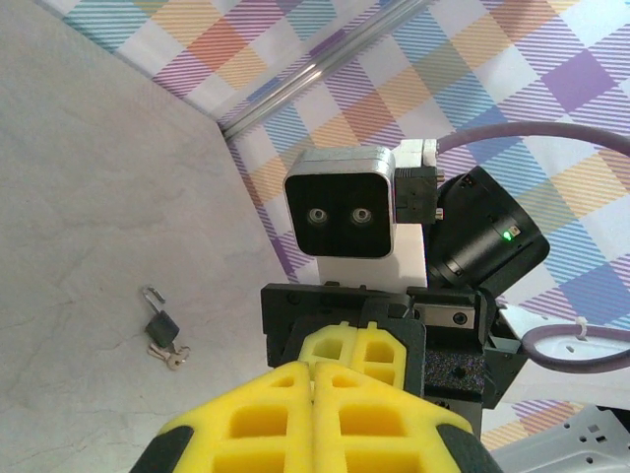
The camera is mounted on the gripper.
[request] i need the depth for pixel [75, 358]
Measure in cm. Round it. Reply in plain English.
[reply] In camera coordinates, pixel [75, 358] has a depth of 30 cm.
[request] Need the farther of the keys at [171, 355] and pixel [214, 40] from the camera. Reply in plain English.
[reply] As for the keys at [171, 355] and pixel [214, 40], the farther away is pixel [214, 40].
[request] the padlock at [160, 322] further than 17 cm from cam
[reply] yes
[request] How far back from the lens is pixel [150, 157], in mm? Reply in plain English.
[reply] The camera sees pixel [150, 157] at a depth of 550 mm.
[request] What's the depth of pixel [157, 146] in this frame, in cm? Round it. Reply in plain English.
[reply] From where the picture was taken, pixel [157, 146] is about 58 cm away.
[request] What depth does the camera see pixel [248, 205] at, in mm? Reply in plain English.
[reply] The camera sees pixel [248, 205] at a depth of 789 mm.
